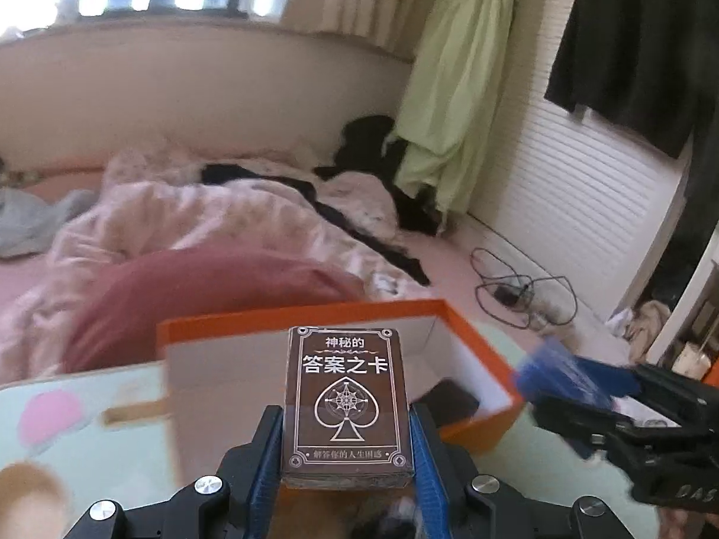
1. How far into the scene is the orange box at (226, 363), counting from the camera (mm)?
246
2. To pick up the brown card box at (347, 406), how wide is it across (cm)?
3.6
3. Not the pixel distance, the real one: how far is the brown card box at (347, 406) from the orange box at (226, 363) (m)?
0.163
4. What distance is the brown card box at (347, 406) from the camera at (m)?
0.106
